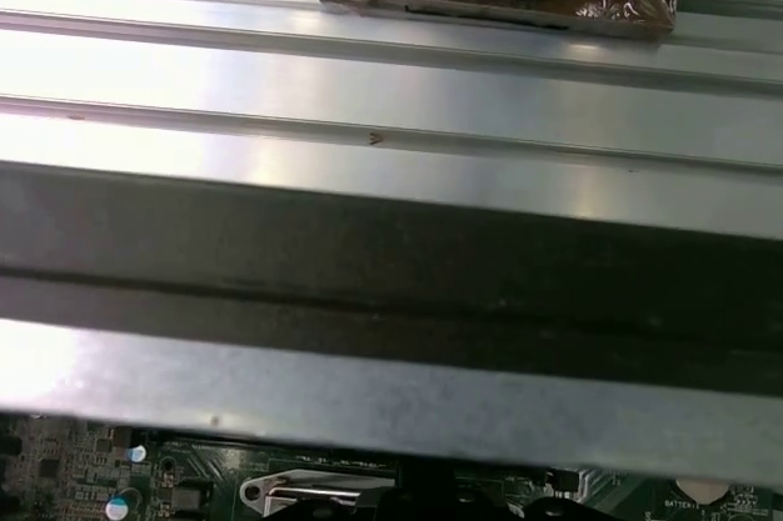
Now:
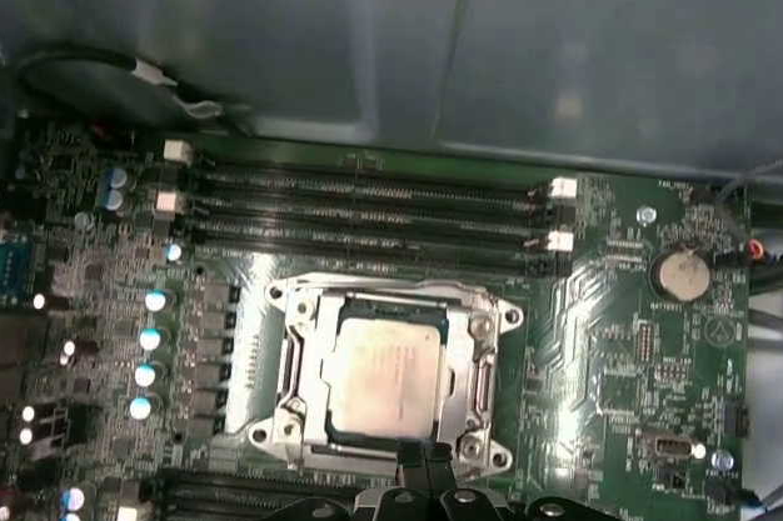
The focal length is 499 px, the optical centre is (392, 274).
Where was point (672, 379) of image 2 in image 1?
out of view
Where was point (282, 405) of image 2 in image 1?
out of view
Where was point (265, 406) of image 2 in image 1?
out of view
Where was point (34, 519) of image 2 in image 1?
out of view
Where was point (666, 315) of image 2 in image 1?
[681, 514]
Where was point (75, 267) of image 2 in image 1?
[28, 462]
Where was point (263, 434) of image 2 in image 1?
out of view
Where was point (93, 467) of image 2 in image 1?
out of view
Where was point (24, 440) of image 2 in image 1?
out of view
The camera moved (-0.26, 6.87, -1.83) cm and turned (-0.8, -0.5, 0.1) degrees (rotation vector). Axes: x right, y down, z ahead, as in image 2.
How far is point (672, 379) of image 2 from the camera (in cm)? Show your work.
In image 1: out of view, so can't triangulate
Estimated depth ≈ 19.6 cm
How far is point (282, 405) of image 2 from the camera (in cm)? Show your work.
In image 1: out of view, so can't triangulate
Estimated depth ≈ 19.0 cm
